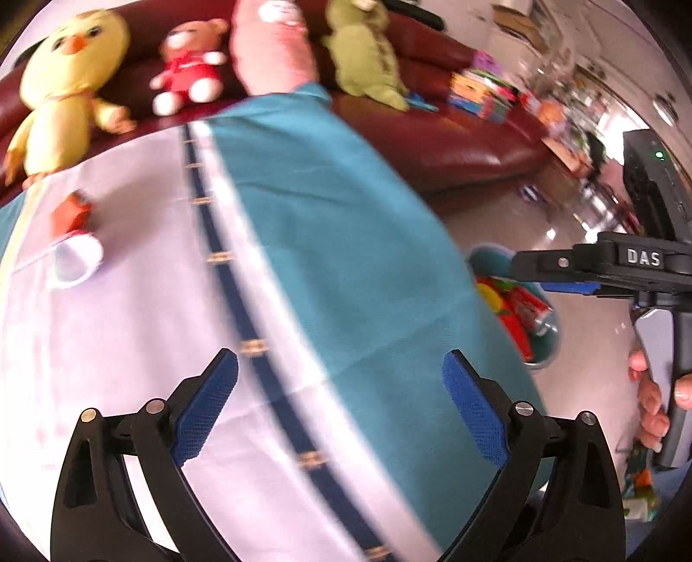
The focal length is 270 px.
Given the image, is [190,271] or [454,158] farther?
[454,158]

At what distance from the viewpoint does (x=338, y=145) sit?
350 millimetres

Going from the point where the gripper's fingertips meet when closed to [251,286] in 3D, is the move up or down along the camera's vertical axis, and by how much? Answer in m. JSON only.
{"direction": "up", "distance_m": 0.031}

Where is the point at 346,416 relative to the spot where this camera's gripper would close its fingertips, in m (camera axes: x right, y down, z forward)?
(0.006, 0.057, 0.033)

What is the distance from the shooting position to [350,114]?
636mm

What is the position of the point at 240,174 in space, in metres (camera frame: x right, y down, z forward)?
(-0.121, -0.131, 0.293)

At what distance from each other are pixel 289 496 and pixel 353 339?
0.12 metres

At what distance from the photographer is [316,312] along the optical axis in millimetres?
206

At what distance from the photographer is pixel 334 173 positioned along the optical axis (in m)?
0.32

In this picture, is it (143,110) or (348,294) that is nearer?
(348,294)

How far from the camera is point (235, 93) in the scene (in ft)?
1.92

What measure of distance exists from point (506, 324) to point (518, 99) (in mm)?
1899

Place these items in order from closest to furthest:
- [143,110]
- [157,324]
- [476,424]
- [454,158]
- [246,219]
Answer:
[476,424] → [157,324] → [246,219] → [143,110] → [454,158]

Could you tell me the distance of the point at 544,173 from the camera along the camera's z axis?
4.378 feet

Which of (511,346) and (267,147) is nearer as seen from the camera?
(511,346)

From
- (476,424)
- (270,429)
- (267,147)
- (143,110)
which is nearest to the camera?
(476,424)

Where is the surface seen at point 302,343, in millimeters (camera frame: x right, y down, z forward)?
(-26, 46, 190)

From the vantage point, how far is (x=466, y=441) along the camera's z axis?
16.2cm

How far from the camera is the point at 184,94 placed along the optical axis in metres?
0.47

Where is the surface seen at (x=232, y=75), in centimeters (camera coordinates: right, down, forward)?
(-30.3, -59.2, 54.7)

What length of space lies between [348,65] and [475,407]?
940 millimetres

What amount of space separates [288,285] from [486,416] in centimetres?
17.8

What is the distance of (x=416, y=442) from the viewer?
15.9 centimetres

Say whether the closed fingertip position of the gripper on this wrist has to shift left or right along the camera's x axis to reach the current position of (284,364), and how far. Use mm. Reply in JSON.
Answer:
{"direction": "left", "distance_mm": 38}

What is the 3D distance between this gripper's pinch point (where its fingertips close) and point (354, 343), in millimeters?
69

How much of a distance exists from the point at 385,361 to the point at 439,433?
73 mm

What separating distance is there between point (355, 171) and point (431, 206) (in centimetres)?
59.6
